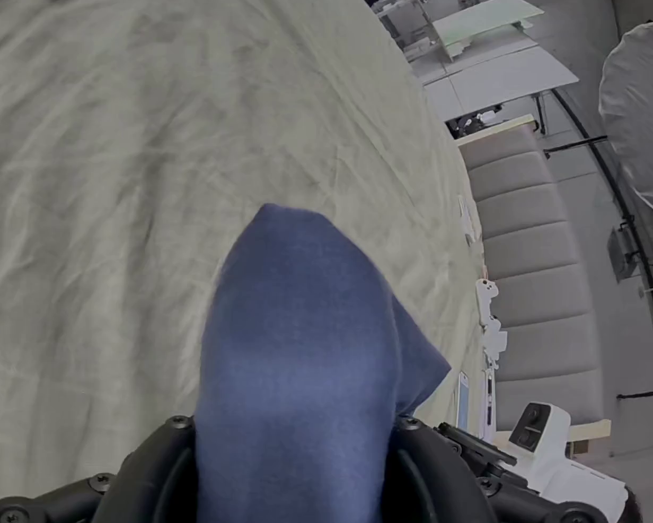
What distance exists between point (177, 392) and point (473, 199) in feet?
3.841

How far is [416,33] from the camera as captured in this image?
3.861 meters

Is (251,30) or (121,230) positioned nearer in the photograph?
(121,230)

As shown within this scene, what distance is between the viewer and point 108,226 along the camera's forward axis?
0.269ft

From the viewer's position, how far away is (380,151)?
322 millimetres

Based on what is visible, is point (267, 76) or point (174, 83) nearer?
point (174, 83)

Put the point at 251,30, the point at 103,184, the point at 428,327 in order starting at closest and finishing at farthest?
the point at 103,184, the point at 251,30, the point at 428,327

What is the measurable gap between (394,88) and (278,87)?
405 mm

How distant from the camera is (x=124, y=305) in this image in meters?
0.082

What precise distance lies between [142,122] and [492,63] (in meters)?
3.770

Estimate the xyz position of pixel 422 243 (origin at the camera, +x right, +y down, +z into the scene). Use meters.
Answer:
(0.123, -0.024, 0.378)

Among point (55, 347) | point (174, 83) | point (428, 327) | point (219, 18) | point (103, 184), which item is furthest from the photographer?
point (428, 327)

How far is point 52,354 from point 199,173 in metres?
0.091

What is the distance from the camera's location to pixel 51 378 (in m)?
0.056

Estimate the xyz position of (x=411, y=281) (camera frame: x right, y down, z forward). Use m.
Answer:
(0.091, 0.021, 0.314)

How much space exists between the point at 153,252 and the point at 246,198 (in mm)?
57

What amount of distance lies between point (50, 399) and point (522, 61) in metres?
3.758

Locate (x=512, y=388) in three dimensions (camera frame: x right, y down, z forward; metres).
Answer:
(0.560, 0.363, 0.739)

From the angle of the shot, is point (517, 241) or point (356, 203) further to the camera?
point (517, 241)

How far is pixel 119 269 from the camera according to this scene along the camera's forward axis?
8.3 cm

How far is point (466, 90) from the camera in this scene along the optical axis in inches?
102.97

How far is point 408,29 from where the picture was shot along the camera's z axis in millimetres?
4069

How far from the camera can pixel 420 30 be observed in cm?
375.1
